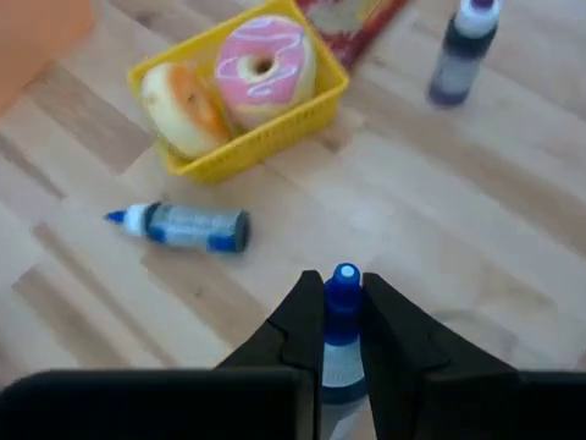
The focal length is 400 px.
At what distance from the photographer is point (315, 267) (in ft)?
1.05

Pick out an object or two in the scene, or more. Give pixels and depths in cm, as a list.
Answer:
- pink-iced donut (264, 61): 31.4 cm
- blue cap (343, 280): 9.6 cm

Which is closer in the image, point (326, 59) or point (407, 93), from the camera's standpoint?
point (326, 59)

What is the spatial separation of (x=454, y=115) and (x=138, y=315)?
0.32m

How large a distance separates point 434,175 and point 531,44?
0.548ft

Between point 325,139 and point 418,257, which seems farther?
point 325,139

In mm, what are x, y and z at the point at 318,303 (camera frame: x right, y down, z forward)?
(5, 18, 84)

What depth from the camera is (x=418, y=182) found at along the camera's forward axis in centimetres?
33.2

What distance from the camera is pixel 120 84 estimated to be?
404 millimetres

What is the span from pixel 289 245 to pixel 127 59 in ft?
0.88

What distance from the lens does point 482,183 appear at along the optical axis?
12.78 inches

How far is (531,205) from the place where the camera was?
12.35 inches

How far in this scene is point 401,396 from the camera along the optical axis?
0.07 metres

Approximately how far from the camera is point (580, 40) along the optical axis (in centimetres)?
35.7

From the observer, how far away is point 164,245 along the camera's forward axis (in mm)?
341

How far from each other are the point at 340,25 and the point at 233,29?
0.11 m

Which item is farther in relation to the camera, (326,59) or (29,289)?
(29,289)

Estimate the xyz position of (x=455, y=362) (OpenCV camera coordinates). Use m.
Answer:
(0.025, 0.022, 0.059)
